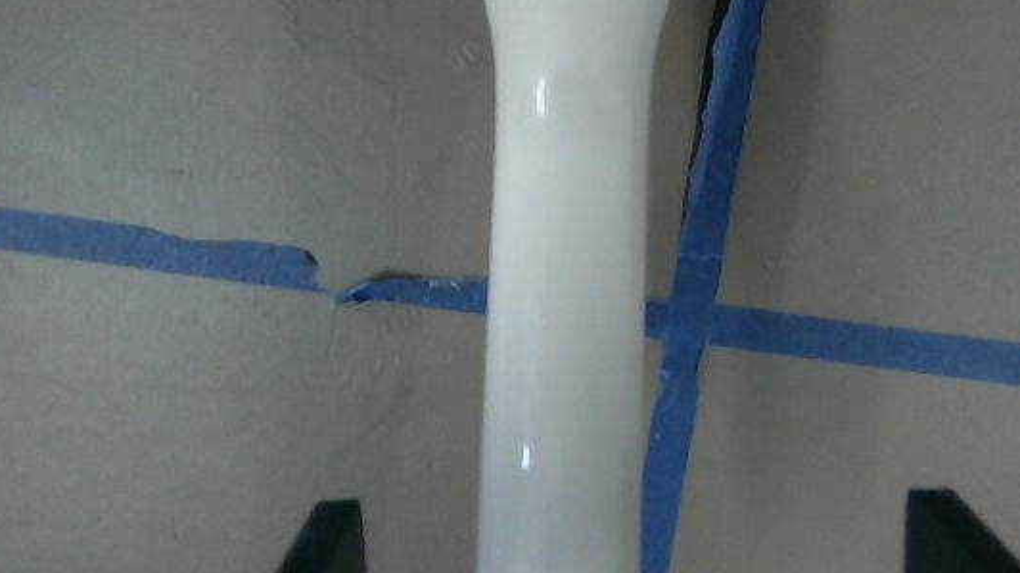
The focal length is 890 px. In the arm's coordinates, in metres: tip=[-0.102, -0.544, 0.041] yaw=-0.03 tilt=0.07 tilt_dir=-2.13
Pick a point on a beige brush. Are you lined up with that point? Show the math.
Beige brush: at (579, 115)
Spot straight below the gripper: (628, 514)
Gap right in the picture ≈ -0.006 m
Gap up in the picture ≈ 0.074 m
Picture right, in the arm's axes = (cos(yaw), sin(yaw)) = (cos(-0.03), sin(-0.03)) = (1.000, -0.030)
Picture up, in the arm's axes = (-sin(yaw), cos(yaw)) = (0.030, 1.000)
Move = gap right × picture right + gap up × picture up = -0.006 × (1.000, -0.030) + 0.074 × (0.030, 1.000) = (-0.004, 0.074) m
New position = tip + move = (-0.102, -0.544) + (-0.004, 0.074) = (-0.106, -0.470) m
Distance to move = √((-0.004)² + 0.074²) = 0.074 m
Lined up (within 0.02 m)? 0.074 ≥ 0.02, so no
